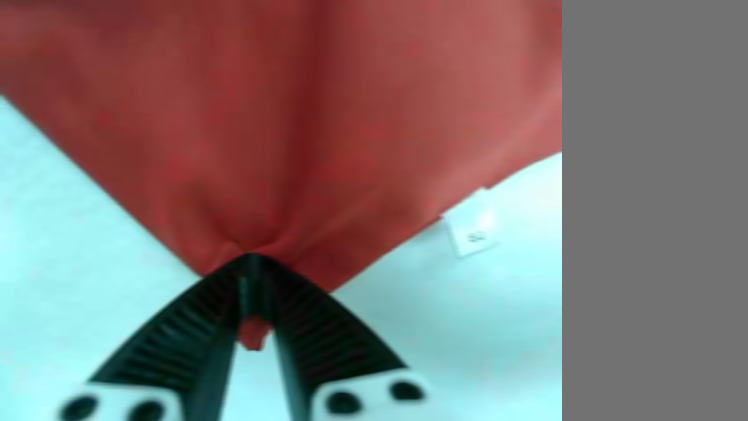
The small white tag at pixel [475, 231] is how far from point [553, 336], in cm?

5.7 centimetres.

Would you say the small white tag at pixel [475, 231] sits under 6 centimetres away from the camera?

No.

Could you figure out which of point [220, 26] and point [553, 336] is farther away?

Point [553, 336].

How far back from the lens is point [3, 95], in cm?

13.0 centimetres.

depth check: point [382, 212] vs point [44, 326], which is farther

Point [44, 326].

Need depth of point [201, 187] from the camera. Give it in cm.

13.4 centimetres.

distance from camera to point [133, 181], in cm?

13.4 centimetres.

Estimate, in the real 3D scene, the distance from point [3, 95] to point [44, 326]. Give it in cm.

8.8 centimetres.

